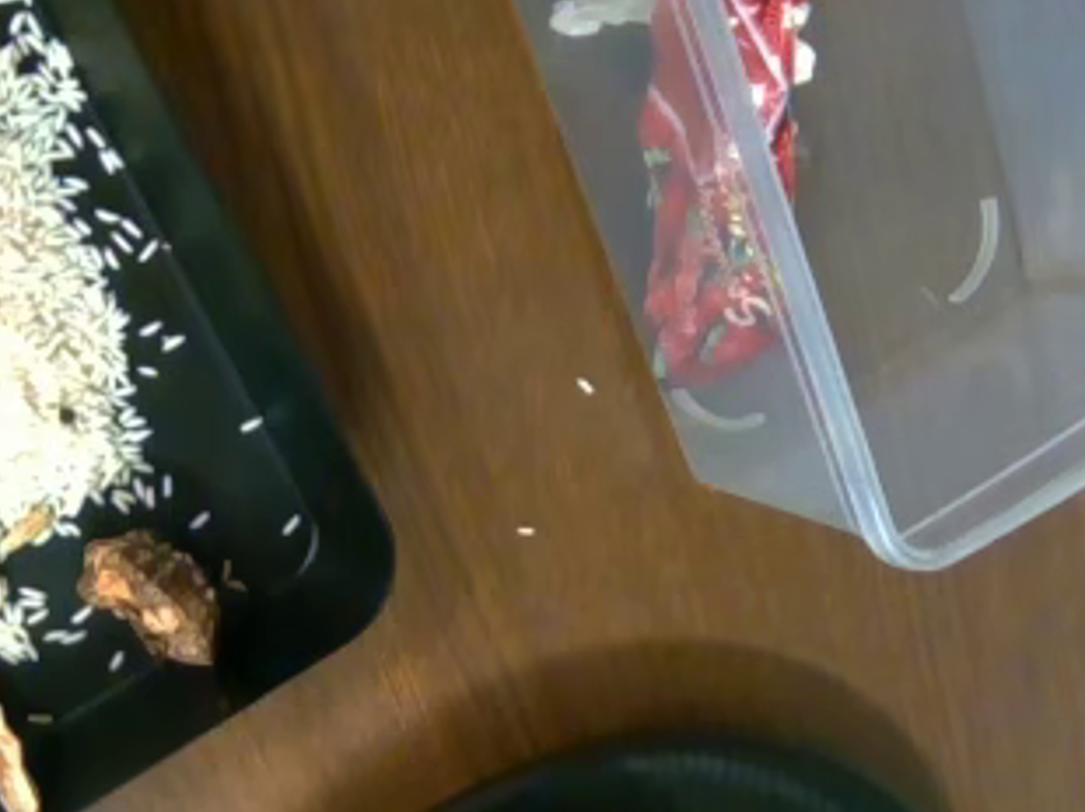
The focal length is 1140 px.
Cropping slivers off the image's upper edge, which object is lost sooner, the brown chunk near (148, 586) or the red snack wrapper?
The red snack wrapper.
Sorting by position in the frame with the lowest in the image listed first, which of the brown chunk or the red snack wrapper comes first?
The brown chunk.
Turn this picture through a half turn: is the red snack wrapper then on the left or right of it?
Left.
